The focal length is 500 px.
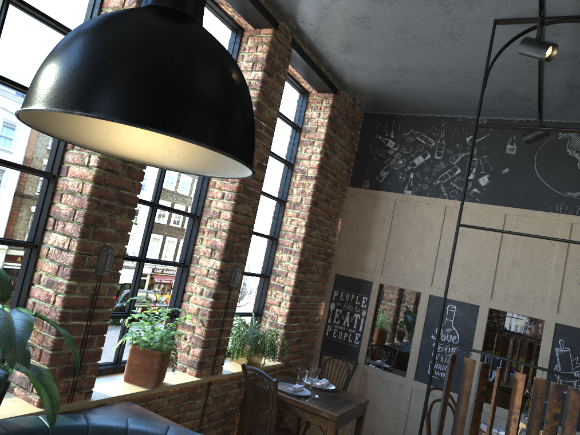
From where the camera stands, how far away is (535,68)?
3.62 m

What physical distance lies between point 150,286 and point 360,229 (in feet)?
8.19

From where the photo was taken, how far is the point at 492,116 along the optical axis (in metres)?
4.71

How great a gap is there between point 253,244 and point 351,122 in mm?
1650

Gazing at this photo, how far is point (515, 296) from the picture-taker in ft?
14.5

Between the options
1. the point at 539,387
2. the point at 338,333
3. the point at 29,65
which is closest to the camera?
the point at 29,65

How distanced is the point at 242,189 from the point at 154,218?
2.15 feet

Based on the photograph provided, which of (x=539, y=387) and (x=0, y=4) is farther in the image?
(x=539, y=387)

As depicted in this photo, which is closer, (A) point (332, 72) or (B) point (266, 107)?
(B) point (266, 107)

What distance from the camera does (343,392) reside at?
4218 millimetres

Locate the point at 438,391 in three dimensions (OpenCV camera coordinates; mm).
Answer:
(1270, 1493, 4532)

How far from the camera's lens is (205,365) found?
3.30 metres

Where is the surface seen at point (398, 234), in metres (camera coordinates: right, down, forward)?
(1.02, 0.16, 4.89)

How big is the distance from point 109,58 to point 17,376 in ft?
6.34

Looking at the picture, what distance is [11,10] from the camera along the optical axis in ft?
6.68

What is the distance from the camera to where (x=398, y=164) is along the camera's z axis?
5.02 meters

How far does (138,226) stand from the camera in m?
2.95

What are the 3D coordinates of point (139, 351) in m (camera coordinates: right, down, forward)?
(-0.85, 0.76, 2.80)

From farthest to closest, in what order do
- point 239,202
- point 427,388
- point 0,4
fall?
1. point 239,202
2. point 427,388
3. point 0,4

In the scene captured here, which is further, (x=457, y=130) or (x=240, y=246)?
(x=457, y=130)

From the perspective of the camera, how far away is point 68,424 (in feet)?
6.78

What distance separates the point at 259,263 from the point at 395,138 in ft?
6.19

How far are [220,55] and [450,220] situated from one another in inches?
160
